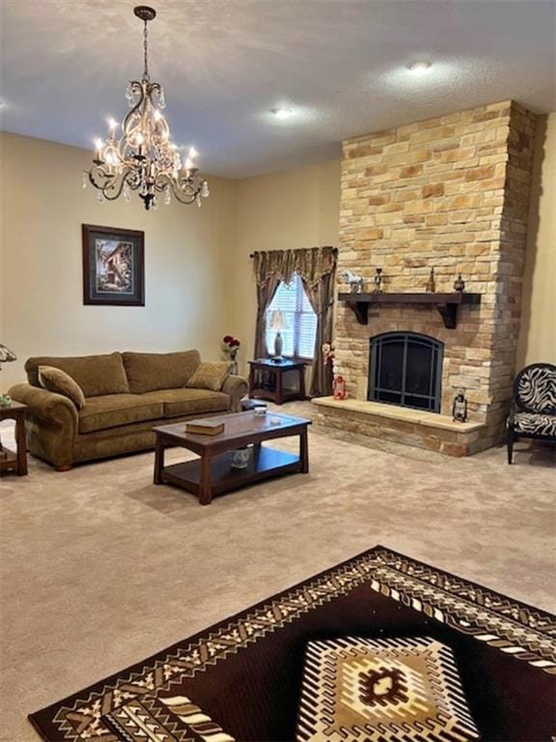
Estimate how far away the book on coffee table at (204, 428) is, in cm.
395.4
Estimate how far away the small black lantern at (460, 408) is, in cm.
519.9
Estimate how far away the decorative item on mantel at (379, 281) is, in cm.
585.9
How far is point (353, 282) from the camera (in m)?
6.008
